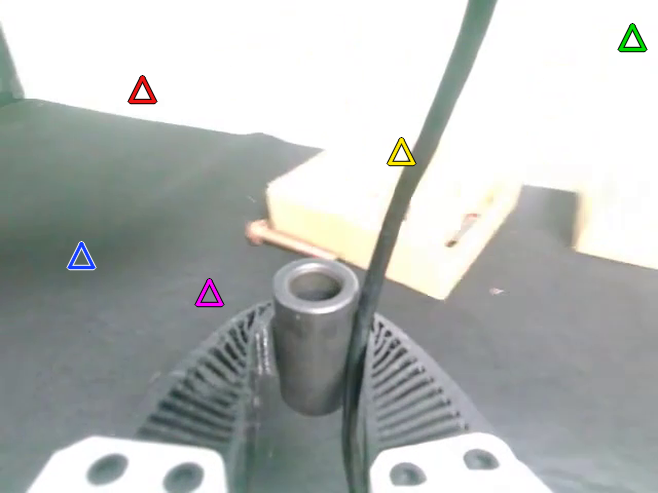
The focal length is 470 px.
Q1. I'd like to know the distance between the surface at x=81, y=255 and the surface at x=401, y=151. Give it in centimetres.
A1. 29.4cm

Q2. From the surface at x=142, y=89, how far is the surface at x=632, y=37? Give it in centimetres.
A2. 50.8cm

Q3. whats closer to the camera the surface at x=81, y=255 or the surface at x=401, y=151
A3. the surface at x=81, y=255

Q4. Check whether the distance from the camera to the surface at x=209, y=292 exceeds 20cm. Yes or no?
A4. yes

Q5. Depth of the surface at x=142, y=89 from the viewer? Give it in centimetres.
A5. 57.0cm

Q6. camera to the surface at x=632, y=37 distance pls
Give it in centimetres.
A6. 37.1cm

